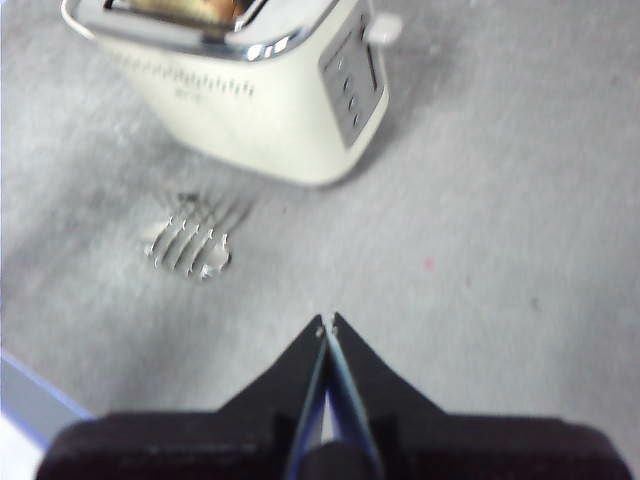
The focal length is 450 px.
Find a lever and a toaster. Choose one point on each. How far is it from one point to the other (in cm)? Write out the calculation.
Lever: at (385, 28), depth ~ 35.7 cm
Toaster: at (254, 86), depth ~ 33.9 cm
Offset across the image ~ 11.3 cm
Depth offset = 35.7 - 33.9 = 1.8 cm
Straight-line distance = sqrt(offset across the image**2 + depth offset**2) = sqrt(11.3**2 + 1.8**2) = 11.4 cm
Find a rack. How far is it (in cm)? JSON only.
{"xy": [190, 244], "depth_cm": 47.5}
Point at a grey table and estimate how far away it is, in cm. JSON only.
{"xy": [499, 250], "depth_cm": 39.1}
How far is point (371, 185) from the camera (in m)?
0.455
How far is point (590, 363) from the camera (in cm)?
33.4
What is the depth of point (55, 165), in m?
0.592
